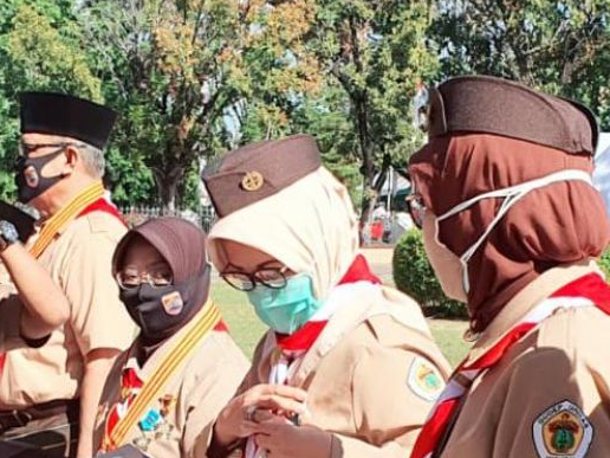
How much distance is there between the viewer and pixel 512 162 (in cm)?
245

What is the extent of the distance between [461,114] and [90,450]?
2.32m

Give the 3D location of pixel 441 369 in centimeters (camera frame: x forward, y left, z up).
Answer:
(301, -33, -34)

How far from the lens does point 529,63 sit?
37511mm

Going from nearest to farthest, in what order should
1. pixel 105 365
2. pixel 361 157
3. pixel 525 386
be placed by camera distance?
pixel 525 386 < pixel 105 365 < pixel 361 157

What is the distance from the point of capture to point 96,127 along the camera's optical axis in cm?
546

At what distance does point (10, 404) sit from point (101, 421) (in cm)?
90

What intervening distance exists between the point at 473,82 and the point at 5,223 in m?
2.43

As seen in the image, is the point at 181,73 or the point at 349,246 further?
the point at 181,73

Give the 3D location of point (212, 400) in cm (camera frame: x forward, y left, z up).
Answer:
(370, 27, -51)

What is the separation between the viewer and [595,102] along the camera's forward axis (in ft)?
130

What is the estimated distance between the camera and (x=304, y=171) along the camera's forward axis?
3.43 metres

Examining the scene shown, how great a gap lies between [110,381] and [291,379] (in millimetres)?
1238

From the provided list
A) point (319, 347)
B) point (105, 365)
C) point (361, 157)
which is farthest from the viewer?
point (361, 157)

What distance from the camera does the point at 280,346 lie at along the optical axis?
3.19 m

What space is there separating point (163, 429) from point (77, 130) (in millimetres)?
2036

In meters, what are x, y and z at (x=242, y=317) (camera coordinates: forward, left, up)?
(18.82, 0.93, -1.33)

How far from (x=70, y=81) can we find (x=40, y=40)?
1.43m

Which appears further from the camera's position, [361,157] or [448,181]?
[361,157]

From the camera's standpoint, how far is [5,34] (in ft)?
139

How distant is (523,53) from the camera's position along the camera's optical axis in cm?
3766

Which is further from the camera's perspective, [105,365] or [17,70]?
[17,70]

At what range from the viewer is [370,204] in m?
39.0
